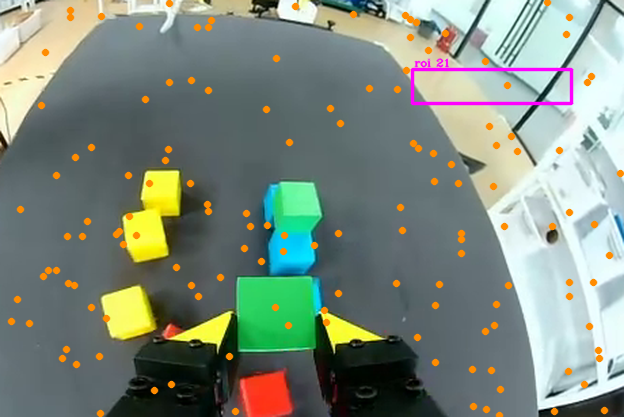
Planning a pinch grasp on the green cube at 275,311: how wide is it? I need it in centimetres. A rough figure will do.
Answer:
3 cm
